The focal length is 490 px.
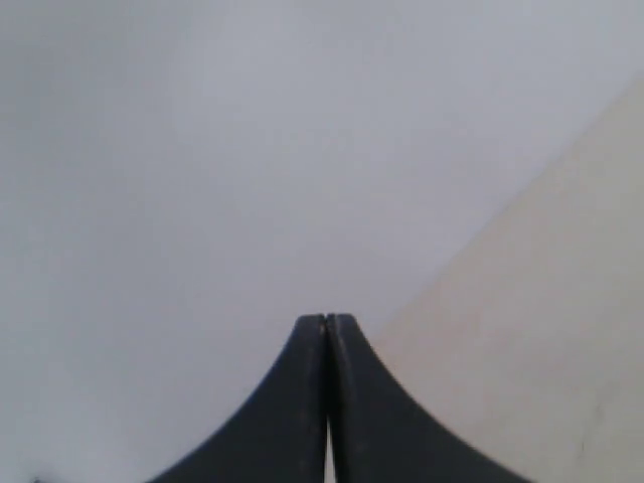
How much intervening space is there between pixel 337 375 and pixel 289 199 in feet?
1.596

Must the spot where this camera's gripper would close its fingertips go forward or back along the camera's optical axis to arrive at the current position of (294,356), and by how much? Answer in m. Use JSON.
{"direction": "back", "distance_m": 0.025}

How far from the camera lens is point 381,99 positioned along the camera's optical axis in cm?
57.1

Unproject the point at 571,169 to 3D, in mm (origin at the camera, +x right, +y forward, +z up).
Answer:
(303, 604, 60)

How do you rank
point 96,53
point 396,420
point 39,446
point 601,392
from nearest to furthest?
point 396,420
point 601,392
point 96,53
point 39,446

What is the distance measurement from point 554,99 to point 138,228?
20.46 inches

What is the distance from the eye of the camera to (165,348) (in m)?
0.581

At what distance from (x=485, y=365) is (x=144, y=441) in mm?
406

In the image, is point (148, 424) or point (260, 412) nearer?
point (260, 412)

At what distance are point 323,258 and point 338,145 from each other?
136 mm

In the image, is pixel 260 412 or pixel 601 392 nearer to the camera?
pixel 260 412

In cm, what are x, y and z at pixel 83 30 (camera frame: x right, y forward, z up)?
(-23.8, 50.3, 18.9)

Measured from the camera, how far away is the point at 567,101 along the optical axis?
617 millimetres

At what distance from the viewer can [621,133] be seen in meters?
0.567

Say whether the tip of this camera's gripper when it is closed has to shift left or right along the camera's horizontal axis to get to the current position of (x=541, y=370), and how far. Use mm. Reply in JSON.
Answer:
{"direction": "right", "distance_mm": 186}

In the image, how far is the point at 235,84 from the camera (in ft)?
1.744

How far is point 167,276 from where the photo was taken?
56.7 centimetres

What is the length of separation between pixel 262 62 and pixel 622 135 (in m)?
0.409

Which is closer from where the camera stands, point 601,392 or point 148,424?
point 601,392

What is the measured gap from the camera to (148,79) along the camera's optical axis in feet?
1.707

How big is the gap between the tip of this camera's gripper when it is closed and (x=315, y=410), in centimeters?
4.0

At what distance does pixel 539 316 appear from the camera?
0.472 meters

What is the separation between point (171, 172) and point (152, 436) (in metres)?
0.318

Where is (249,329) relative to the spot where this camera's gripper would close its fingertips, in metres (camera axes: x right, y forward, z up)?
(-0.088, 0.479, -0.101)

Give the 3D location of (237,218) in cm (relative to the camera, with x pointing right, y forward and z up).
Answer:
(-9.5, 56.9, 0.1)

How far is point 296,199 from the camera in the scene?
574 mm

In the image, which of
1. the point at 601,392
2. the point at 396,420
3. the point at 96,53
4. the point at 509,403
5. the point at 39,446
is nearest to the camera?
the point at 396,420
